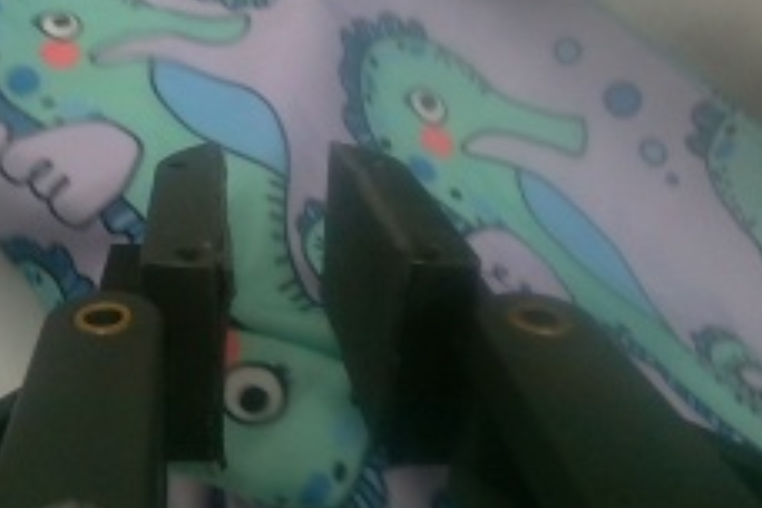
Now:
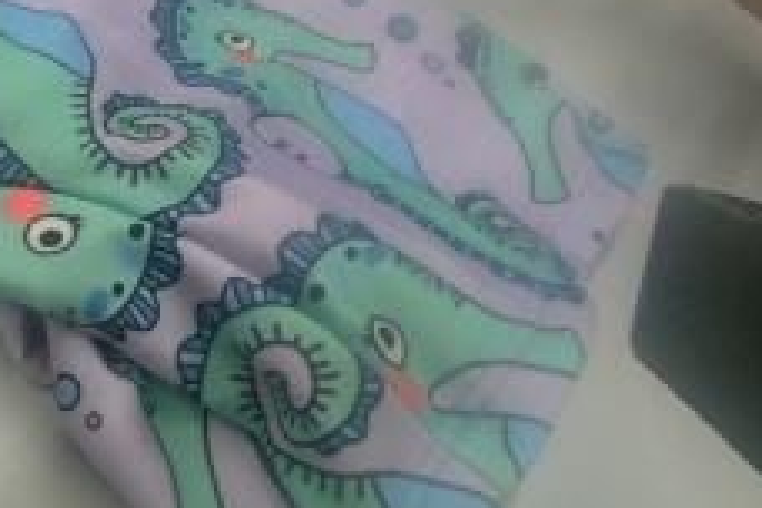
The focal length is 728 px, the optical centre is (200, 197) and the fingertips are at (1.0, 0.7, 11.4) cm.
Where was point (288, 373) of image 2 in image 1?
out of view
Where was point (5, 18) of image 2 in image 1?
[173, 89]
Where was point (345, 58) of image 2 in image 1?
[551, 135]
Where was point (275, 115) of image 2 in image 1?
[483, 228]
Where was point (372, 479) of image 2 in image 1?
out of view
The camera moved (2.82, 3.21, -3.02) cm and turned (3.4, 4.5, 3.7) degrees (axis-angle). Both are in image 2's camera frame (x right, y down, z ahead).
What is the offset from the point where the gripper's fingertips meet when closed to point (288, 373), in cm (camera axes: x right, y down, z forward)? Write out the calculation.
Match in image 1: out of view, so can't triangulate
Depth by eye ≈ 12.2 cm
Right of the camera = (x - centre x) * depth / focal length = (288 - 200) * 12.2 / 728 = 1.5 cm
Down from the camera = (y - centre y) * depth / focal length = (373 - 197) * 12.2 / 728 = 2.9 cm
From the fingertips = (right, down, depth) - fingertips = (1.5, 2.9, 12.2) - (1.0, 0.7, 11.4) = (0.5, 2.2, 0.8) cm
Would the fingertips close on that exact spot? no
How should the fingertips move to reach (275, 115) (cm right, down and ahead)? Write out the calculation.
Match in image 1: (483, 228)
Lens distortion: small
With the camera's turn undone = (483, 228) rotated by (-3.4, -4.5, -3.7) degrees = (423, 254)
Shift in x = 423 - 275 = 148 px
Pixels from centre = 423 - 200 = 223 px
Depth = (focal length * move right - pixels from centre * move ahead) / shift = (728 * 2.82 - 223 * (-3.02)) / 148 = (2052.96 - (-673.46)) / 148 = 2726.42 / 148 = 18.4 cm
Right of the camera = (x - centre x) * depth / focal length = (275 - 200) * 18.4 / 728 = 1.9 cm
Down from the camera = (y - centre y) * depth / focal length = (115 - 197) * 18.4 / 728 = -2.1 cm
From the fingertips = (right, down, depth) - fingertips = (1.9, -2.1, 18.4) - (1.0, 0.7, 11.4) = (0.9, -2.8, 7.0) cm
Would the fingertips close on that exact spot? no
